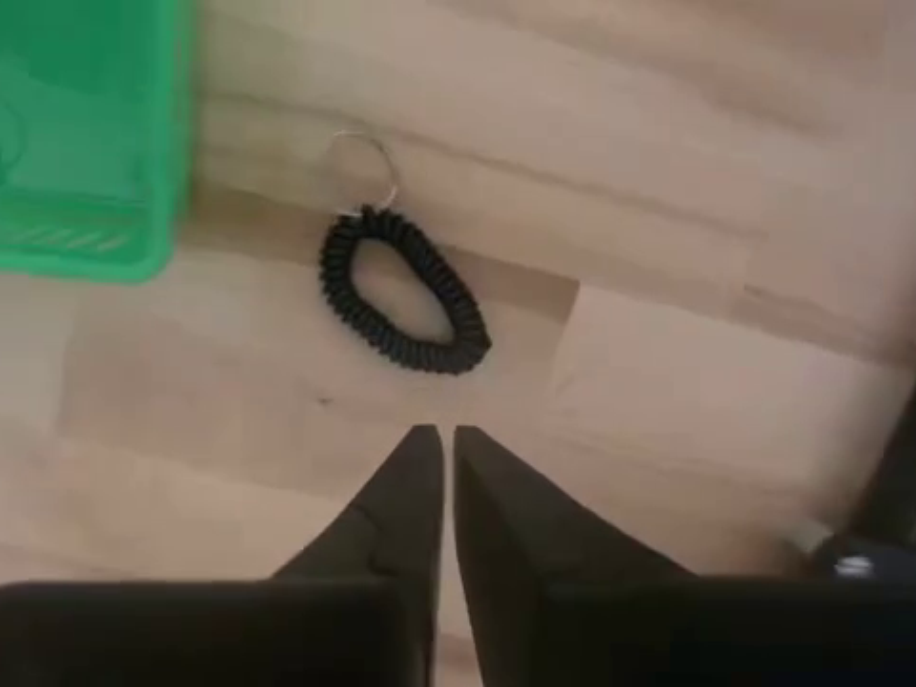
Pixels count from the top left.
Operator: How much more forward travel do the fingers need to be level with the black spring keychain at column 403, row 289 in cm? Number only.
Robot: 9.3
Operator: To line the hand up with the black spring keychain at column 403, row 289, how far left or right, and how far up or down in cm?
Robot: left 0.7; up 0.4
